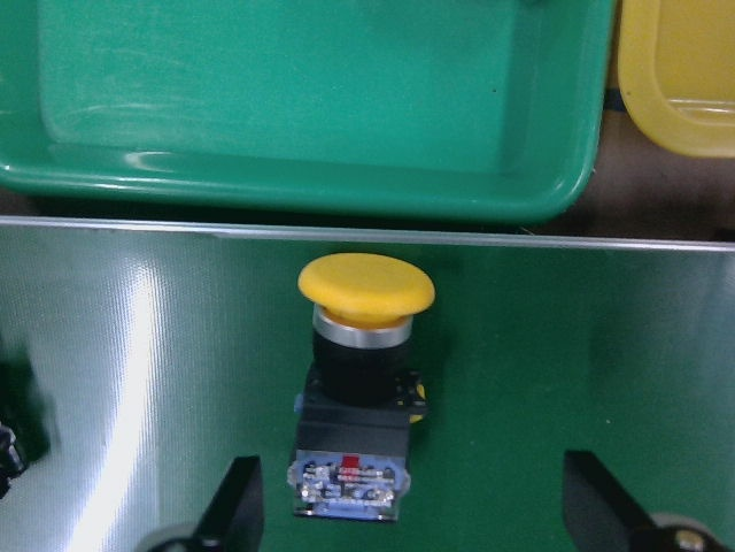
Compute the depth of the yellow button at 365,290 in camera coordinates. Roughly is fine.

15 centimeters.

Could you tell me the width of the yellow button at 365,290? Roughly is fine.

4 centimeters.

